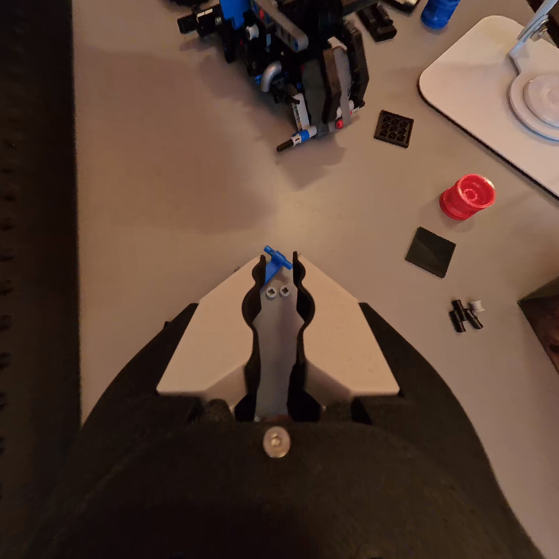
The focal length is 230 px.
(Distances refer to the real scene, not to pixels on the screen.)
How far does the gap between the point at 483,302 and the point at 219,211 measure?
21.6cm

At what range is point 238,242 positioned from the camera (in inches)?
7.07

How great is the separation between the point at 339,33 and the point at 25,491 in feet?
1.05

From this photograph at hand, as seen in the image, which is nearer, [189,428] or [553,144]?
[189,428]

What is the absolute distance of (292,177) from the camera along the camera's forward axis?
197 millimetres

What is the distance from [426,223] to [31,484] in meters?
0.30

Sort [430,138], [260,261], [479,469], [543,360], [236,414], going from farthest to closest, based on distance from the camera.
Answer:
1. [430,138]
2. [543,360]
3. [236,414]
4. [260,261]
5. [479,469]

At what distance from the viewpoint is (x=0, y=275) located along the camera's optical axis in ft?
0.47

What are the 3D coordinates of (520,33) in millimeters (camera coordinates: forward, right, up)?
(228, 234, 239)

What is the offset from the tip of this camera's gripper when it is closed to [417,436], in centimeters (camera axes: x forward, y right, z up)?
(-9.8, 3.1, -5.1)

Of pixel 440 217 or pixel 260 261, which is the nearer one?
pixel 260 261

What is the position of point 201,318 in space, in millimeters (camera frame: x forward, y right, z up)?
(86, -29, -14)

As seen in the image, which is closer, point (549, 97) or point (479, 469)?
point (479, 469)

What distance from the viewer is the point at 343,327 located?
83 millimetres

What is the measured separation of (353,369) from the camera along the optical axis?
69mm

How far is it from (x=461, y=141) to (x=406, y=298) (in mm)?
165

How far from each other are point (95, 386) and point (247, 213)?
6.13 inches

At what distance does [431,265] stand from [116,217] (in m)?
0.24

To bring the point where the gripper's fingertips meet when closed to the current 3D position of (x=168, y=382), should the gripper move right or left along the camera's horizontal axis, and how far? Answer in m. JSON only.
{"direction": "left", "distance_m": 0.031}

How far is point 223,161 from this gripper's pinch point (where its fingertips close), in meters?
0.11

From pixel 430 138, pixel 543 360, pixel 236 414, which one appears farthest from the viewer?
pixel 430 138

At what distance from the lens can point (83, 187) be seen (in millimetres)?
182

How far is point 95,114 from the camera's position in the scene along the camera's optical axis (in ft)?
0.65

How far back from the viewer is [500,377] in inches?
6.54

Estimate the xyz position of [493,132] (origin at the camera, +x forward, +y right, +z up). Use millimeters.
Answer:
(217, 198, 136)

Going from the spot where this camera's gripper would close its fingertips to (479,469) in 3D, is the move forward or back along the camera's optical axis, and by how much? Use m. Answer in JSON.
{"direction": "back", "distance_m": 0.103}

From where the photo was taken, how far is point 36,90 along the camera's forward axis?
0.18m
